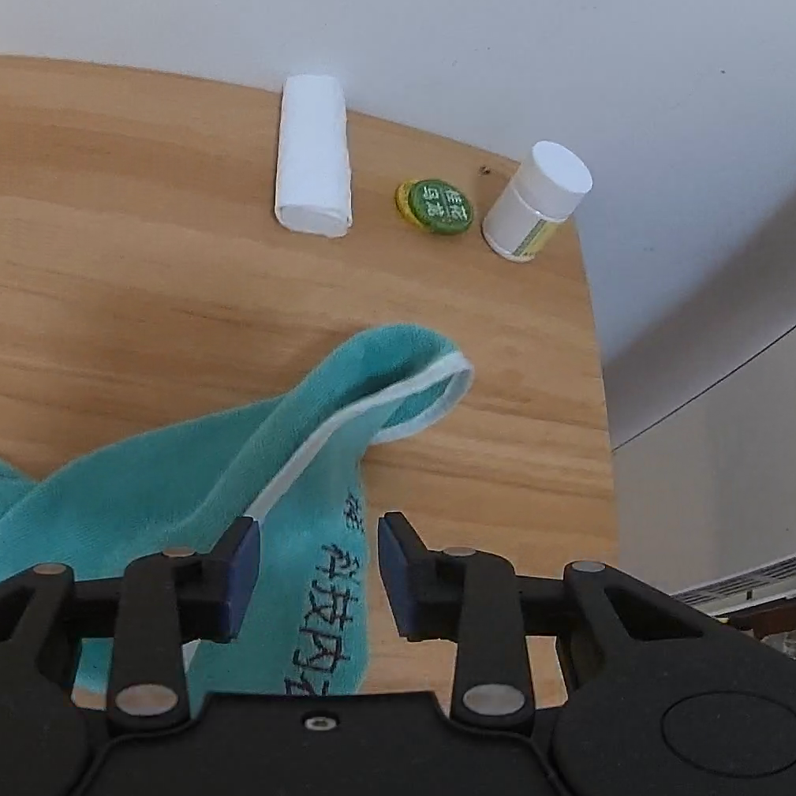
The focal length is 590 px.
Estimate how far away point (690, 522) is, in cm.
40.2
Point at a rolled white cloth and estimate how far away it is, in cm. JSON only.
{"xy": [315, 158], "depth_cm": 32.3}
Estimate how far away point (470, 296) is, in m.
0.338
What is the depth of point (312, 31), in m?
0.307
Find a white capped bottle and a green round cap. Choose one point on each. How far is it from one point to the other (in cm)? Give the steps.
White capped bottle: at (538, 198), depth ≈ 29.6 cm
Green round cap: at (437, 208), depth ≈ 33.4 cm
Offset in the image plane ≈ 5.0 cm
Depth offset = 33.4 - 29.6 = 3.8 cm
Total distance = √(offset in the image plane² + depth offset²) = √(5.0² + 3.8²) = 6.3 cm
